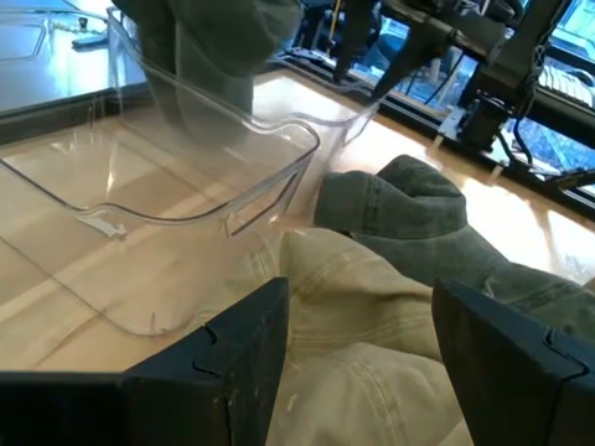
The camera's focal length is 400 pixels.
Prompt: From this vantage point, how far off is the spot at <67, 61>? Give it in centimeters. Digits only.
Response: 41.0

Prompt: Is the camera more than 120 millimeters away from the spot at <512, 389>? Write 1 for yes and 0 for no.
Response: 0

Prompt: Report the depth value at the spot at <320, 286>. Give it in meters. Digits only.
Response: 0.269

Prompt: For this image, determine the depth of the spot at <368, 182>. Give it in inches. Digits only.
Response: 14.5

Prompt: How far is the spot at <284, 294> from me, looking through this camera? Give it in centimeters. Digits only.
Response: 10.1

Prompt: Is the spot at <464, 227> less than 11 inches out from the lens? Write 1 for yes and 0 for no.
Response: 0

